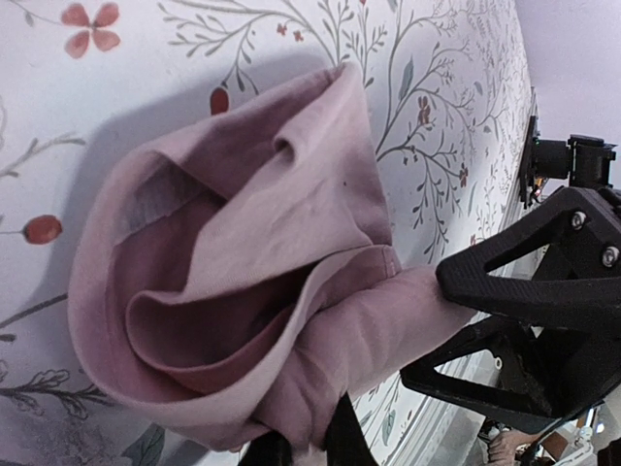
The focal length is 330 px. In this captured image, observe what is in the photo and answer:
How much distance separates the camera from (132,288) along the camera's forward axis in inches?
2.44

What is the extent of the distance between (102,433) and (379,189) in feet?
0.362

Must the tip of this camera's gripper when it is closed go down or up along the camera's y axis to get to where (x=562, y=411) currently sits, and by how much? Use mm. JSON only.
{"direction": "down", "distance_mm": 28}

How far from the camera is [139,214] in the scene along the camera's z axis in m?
0.062

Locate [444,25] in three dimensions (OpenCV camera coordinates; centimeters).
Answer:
(8.6, -12.7, 16.9)

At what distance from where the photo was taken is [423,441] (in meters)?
0.241

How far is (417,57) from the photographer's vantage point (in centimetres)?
14.4

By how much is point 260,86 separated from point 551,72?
69.2 cm

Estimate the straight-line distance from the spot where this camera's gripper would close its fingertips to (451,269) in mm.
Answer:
59

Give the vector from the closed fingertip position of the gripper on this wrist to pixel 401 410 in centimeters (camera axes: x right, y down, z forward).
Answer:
(6.0, 6.6, 9.3)

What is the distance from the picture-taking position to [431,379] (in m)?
0.119

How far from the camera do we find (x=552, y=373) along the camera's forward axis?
11.5cm

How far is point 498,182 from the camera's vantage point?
290 mm

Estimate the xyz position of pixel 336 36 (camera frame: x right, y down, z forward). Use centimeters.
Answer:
(1.0, -6.6, 10.1)

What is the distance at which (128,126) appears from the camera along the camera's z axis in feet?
0.198

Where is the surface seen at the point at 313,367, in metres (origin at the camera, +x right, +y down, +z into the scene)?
(0.001, 0.033, 0.074)

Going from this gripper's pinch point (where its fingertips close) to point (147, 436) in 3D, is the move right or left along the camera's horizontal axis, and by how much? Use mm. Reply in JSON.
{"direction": "left", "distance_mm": 43}

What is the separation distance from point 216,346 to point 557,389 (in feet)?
0.478

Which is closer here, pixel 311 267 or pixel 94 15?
pixel 94 15

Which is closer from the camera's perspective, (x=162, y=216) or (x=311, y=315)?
(x=162, y=216)

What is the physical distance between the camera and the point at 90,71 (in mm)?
52

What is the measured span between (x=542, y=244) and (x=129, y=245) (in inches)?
5.24

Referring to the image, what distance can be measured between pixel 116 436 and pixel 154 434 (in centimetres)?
1.1

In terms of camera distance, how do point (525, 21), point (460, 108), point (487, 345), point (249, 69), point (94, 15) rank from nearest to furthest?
point (94, 15), point (249, 69), point (487, 345), point (460, 108), point (525, 21)

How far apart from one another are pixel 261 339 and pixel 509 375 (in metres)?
0.128

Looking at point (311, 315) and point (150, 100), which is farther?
point (311, 315)

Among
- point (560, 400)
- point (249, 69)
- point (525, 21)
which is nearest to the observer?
point (249, 69)
